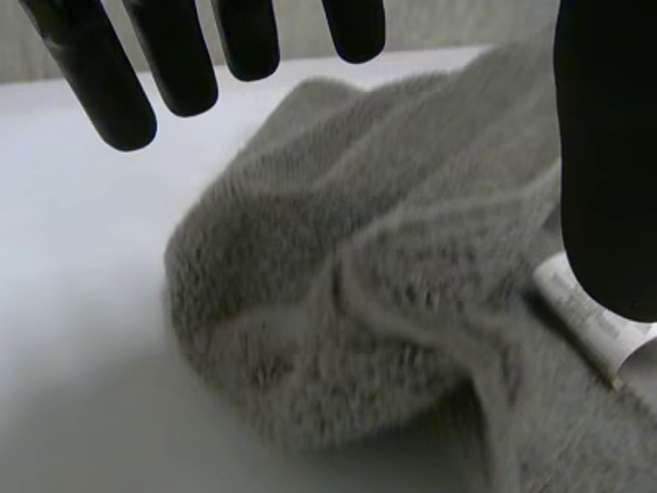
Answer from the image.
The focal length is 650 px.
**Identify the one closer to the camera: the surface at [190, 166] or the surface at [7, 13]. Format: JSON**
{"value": "surface at [190, 166]"}

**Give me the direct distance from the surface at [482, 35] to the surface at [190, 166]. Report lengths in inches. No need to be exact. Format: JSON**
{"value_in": 26}

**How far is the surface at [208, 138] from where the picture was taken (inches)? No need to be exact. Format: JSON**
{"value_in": 17}

